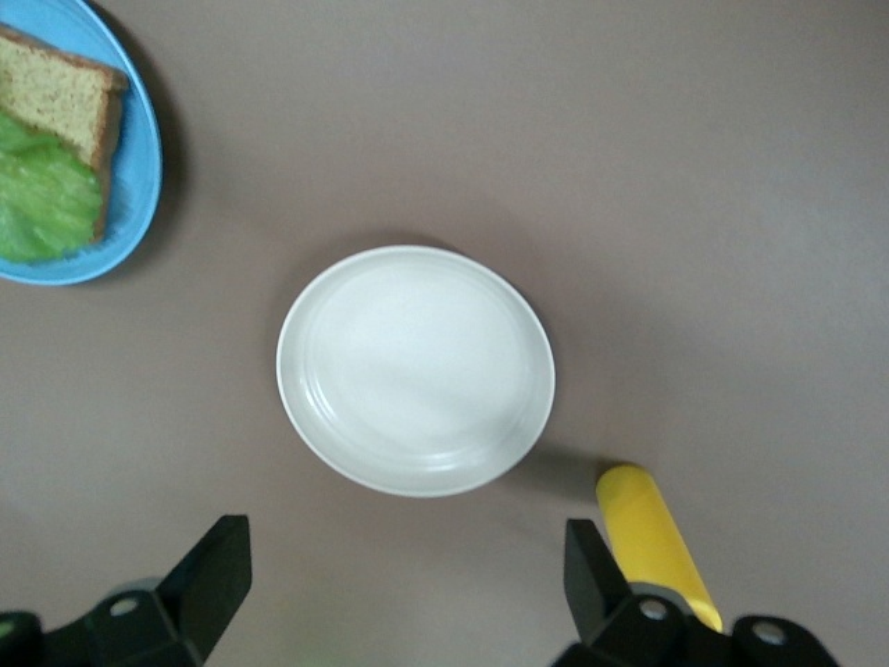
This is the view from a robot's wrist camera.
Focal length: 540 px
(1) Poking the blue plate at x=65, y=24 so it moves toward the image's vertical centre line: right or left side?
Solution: left
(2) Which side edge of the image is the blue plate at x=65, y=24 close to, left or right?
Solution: left
